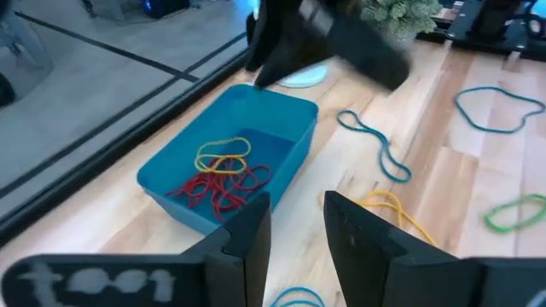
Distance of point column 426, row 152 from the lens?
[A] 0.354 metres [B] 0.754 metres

[A] 0.354 metres

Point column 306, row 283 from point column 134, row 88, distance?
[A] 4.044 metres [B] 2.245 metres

[B] 2.245 metres

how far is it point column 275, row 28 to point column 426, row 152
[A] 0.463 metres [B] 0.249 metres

[B] 0.249 metres

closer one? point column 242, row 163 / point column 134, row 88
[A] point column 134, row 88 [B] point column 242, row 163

[B] point column 242, row 163

